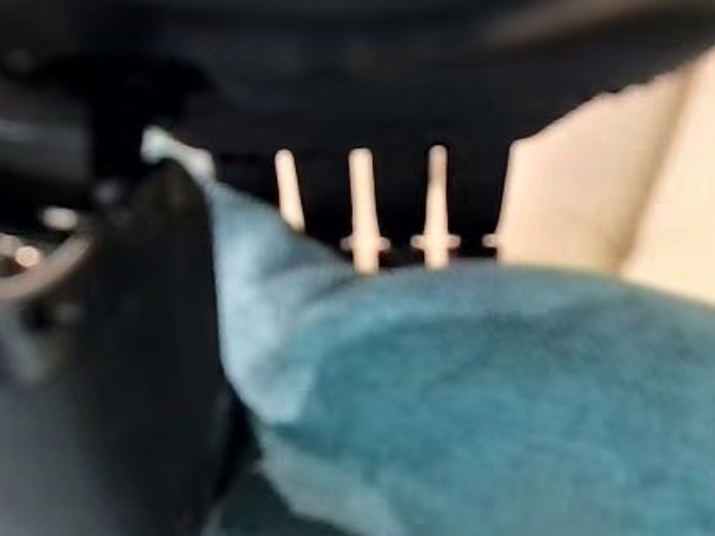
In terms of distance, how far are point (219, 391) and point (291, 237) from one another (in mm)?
37

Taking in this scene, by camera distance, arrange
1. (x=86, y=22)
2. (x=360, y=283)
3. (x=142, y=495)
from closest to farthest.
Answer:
(x=86, y=22) → (x=142, y=495) → (x=360, y=283)

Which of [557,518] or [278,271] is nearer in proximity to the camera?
[557,518]

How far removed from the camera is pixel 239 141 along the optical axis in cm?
8.2

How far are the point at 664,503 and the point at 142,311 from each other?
0.080 metres

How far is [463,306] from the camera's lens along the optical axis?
0.094m

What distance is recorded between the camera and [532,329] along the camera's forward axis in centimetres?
8.8

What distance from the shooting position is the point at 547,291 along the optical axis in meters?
0.089

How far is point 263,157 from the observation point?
0.105 meters

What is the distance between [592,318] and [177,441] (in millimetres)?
69

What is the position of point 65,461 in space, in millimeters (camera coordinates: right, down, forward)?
(-36, 24, 66)

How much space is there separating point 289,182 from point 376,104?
5.2cm

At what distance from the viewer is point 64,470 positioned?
6.7 centimetres

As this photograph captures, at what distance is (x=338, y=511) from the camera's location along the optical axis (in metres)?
0.090

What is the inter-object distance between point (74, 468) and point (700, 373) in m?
0.092

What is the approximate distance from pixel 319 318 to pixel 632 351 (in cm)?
5.4

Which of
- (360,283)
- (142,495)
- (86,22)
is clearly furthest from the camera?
(360,283)

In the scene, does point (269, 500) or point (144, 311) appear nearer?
point (144, 311)

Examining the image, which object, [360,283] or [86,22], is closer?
[86,22]

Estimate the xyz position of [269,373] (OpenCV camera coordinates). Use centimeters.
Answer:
(-1.6, 1.9, 9.4)

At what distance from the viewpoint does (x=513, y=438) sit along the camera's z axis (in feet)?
0.278

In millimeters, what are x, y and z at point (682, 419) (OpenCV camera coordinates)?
(51, 24, 77)

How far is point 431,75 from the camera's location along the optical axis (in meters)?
0.059
